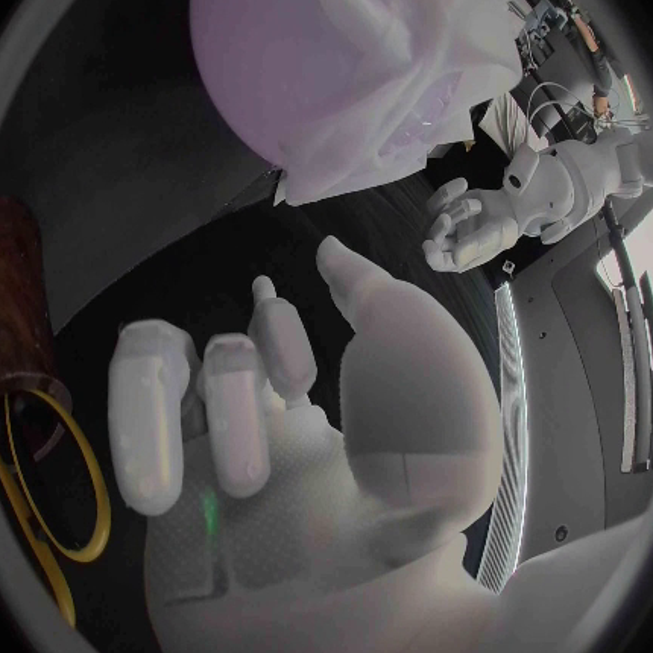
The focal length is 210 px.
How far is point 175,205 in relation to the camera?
0.151m

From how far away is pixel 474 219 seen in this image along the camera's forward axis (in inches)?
9.28

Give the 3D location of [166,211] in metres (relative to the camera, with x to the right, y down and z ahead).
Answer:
(-0.154, -0.087, 0.147)

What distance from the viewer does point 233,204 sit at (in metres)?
0.224

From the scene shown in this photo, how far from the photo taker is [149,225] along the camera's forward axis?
140mm

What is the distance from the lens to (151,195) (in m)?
0.121

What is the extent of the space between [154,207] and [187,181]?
0.037 metres

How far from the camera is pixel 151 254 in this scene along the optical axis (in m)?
0.163

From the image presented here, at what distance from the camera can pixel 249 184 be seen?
0.219 metres

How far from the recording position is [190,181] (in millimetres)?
147

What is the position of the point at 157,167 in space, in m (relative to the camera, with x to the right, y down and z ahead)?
(-0.136, -0.101, 0.109)

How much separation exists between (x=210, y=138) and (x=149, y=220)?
0.274 ft

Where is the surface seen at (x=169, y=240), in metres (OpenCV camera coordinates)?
(-0.171, -0.073, 0.174)

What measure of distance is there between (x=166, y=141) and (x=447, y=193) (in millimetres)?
335

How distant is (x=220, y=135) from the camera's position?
0.448ft
